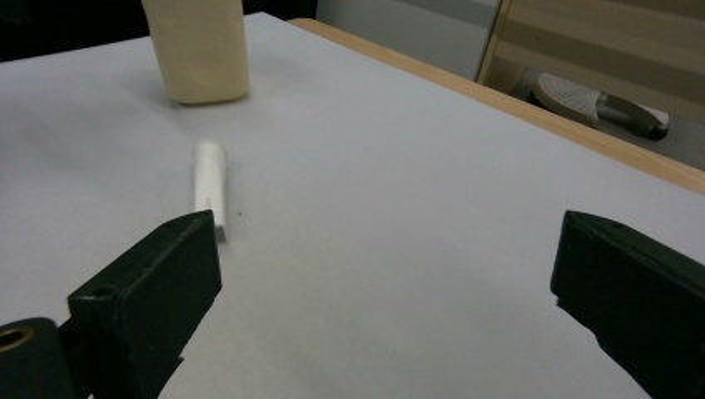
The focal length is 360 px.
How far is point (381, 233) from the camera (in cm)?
25.9
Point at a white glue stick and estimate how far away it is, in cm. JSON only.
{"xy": [208, 153], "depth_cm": 27.2}
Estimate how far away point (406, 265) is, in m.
0.239
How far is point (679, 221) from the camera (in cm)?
29.3
